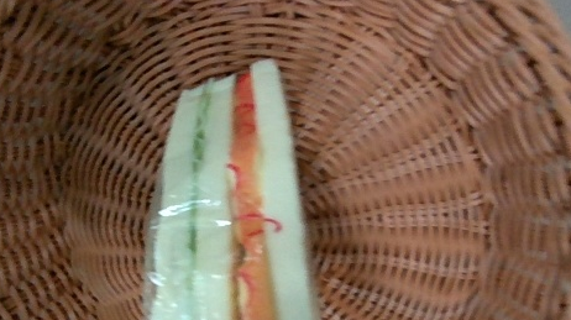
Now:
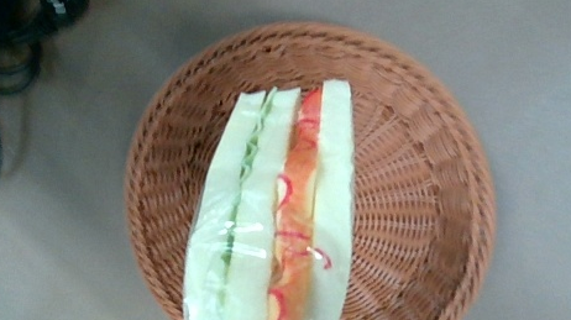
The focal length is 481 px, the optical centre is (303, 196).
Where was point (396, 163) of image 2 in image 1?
[424, 160]
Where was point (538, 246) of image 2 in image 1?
out of view
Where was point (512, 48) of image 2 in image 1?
out of view
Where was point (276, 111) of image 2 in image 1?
moved
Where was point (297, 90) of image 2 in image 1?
moved
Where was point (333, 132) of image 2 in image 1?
moved
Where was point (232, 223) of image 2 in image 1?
moved
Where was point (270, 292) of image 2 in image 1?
moved
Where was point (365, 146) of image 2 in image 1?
[372, 125]
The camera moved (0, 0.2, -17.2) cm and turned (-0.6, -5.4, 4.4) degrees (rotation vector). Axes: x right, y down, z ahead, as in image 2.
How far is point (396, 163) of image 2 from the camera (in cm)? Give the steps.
Same point in image 1: (424, 160)
Lens distortion: small
With the camera's turn undone = (424, 160) rotated by (0.6, 5.4, -4.4) degrees = (470, 143)
Shift in x = 470 - 396 = 74 px
Pixels from centre = 470 - 303 = 167 px
Depth = (focal length * move right - pixels from centre * move ahead) / shift = (481 * 0 - 167 * (-17.2)) / 74 = (0 - (-2872.4)) / 74 = 2872.4 / 74 = 38.8 cm
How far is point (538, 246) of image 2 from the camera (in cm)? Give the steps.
Same point in image 1: out of view, so can't triangulate
Depth: about 38.9 cm
